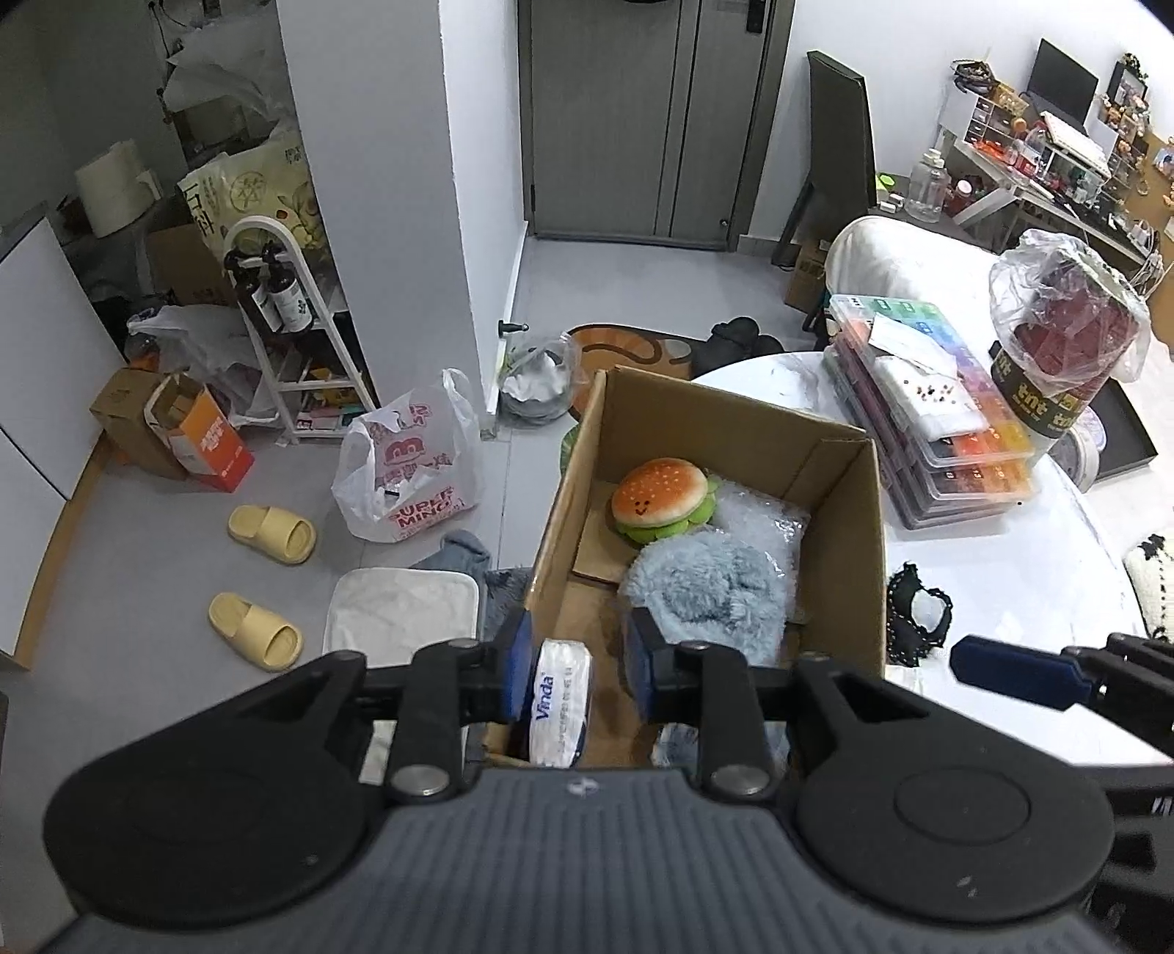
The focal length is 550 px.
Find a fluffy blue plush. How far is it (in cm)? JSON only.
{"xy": [704, 585], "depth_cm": 24.9}
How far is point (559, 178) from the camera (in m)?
1.632
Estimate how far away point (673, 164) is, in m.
1.560
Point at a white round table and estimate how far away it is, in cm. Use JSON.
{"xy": [1012, 566], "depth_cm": 33.7}
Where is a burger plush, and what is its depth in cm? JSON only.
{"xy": [660, 500], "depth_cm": 29.8}
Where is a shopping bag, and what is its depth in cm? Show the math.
Pixel: (411, 468)
Endpoints: (335, 500), (479, 428)
Size in pixels = sqrt((479 - 335)**2 + (500 - 428)**2) = 161 px
Actual size ~ 29.4 cm
Distance from the camera = focal length * actual size / size in pixels = 550 * 29.4 / 161 = 100.4 cm
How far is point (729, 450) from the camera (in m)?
0.306
